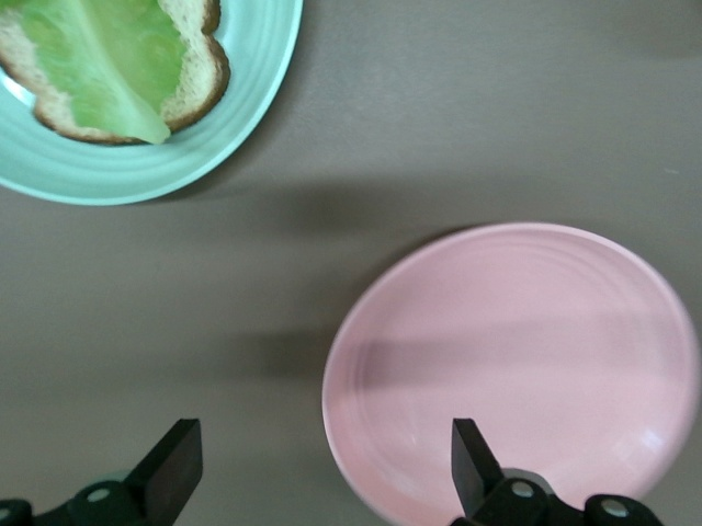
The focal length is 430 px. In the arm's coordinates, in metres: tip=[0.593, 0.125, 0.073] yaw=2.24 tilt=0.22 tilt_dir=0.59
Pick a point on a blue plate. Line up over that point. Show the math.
Blue plate: pixel (45, 164)
Spot straight below the gripper: (335, 356)
Offset right in the image ≈ -0.138 m
Offset up in the image ≈ 0.099 m
Image right, in the arm's axes = (cos(yaw), sin(yaw)) = (cos(2.24), sin(2.24)) = (-0.620, 0.784)
Image up, in the arm's axes = (-sin(yaw), cos(yaw)) = (-0.784, -0.620)
Move = offset right * image right + offset up * image up = -0.138 * (-0.620, 0.784) + 0.099 * (-0.784, -0.620) = (0.008, -0.170) m
Target = tip + move = (0.593, 0.125) + (0.008, -0.170) = (0.601, -0.045) m
Length of the move = sqrt(0.008^2 + (-0.170)^2) = 0.170 m
Lined up before the move (within 0.02 m)? 0.170 >= 0.02, so no
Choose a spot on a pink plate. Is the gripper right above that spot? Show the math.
Pink plate: pixel (538, 331)
Spot straight below the gripper: (335, 356)
Offset right in the image ≈ 0.111 m
Offset up in the image ≈ 0.003 m
Image right, in the arm's axes = (cos(yaw), sin(yaw)) = (cos(2.24), sin(2.24)) = (-0.620, 0.784)
Image up, in the arm's axes = (-sin(yaw), cos(yaw)) = (-0.784, -0.620)
Move = offset right * image right + offset up * image up = 0.111 * (-0.620, 0.784) + 0.003 * (-0.784, -0.620) = (-0.071, 0.085) m
Target = tip + move = (0.593, 0.125) + (-0.071, 0.085) = (0.522, 0.210) m
Length of the move = sqrt((-0.071)^2 + 0.085^2) = 0.111 m
Lined up (within 0.02 m)? 0.111 >= 0.02, so no
